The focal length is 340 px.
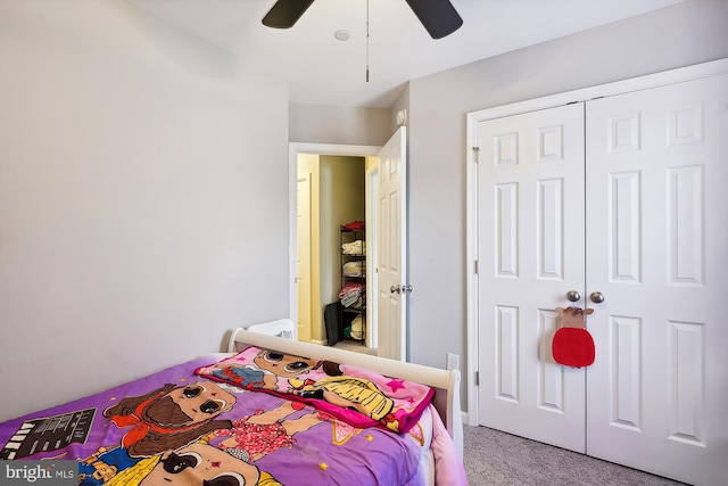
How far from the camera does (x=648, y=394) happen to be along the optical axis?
179cm

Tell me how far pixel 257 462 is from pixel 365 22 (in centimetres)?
211

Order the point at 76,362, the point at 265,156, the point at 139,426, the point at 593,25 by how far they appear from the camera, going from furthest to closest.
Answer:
the point at 265,156
the point at 593,25
the point at 76,362
the point at 139,426

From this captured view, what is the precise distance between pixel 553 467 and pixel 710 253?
4.51 ft

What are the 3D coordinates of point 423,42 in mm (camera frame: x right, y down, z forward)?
(369, -1238, 2080)

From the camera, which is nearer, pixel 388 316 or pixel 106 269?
pixel 106 269

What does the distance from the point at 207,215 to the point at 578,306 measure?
2.29 meters

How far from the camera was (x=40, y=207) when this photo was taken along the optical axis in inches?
55.4

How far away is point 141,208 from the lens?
1.75 meters

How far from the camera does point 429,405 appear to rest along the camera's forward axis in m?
1.35

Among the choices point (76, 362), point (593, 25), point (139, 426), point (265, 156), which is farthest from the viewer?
point (265, 156)

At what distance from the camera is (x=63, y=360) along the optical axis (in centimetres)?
147

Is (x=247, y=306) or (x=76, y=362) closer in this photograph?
(x=76, y=362)

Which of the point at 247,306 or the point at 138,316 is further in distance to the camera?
the point at 247,306

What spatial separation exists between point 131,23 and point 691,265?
3095 millimetres

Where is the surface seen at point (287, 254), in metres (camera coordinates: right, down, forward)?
(-0.60, 0.09, 2.65)

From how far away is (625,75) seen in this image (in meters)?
1.86

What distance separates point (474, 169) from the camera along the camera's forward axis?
2.30 m

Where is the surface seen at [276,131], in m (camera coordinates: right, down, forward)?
(-0.66, -0.85, 2.56)

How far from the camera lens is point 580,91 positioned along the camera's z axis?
196 cm

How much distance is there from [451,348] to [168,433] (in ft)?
5.93

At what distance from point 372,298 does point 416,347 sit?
1.44 metres

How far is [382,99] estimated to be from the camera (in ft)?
9.57
